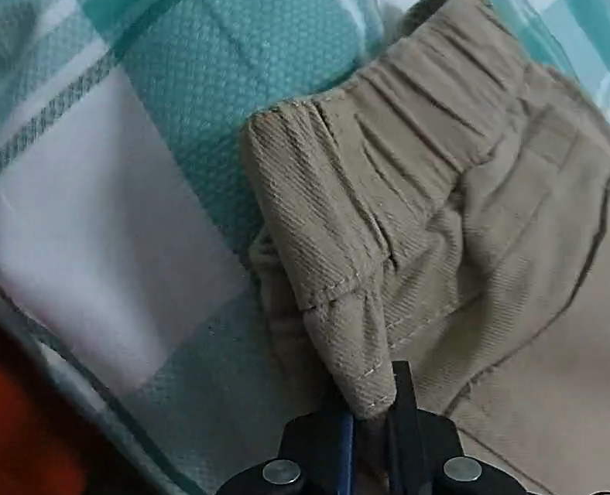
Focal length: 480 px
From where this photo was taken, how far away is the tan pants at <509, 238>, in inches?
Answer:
About 5.6 in from the camera.
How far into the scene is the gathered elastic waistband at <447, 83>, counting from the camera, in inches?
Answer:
I'd say 5.5 in.
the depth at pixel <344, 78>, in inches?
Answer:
4.8 in, roughly.
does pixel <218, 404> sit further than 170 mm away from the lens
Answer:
no
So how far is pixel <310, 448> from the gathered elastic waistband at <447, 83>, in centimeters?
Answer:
11.4 cm
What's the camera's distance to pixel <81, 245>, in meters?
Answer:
It's about 0.108 m away.
